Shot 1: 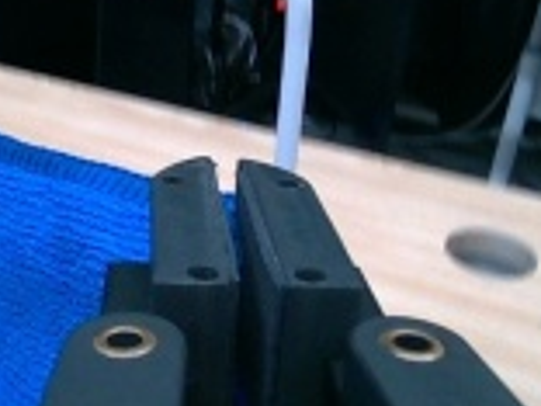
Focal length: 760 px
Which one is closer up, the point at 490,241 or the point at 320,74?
The point at 490,241, by the look of it.

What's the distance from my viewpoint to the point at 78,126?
It's 0.56 m away.

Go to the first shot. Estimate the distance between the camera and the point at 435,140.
About 2.05 m from the camera.

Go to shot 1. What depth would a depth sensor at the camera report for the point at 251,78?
It's 2.01 m away.

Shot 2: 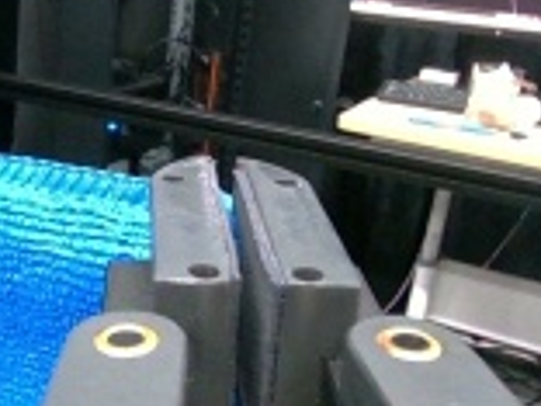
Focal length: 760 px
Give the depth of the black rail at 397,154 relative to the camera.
About 1.06 m from the camera.

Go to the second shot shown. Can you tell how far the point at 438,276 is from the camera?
Its depth is about 1.67 m.

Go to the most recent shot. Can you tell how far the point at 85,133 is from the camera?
Approximately 1.58 m.

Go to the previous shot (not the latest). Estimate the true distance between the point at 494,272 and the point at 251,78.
Looks like 1.62 m.

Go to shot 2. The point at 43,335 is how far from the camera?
Roughly 0.14 m.

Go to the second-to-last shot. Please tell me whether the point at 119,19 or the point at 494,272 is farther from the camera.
It's the point at 119,19.

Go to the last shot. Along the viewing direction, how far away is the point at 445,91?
1.45 m from the camera.

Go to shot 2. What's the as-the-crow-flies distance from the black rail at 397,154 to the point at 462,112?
About 0.35 m apart.

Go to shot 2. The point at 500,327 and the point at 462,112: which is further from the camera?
The point at 500,327 is further.

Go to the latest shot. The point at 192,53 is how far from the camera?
Around 2.08 m.

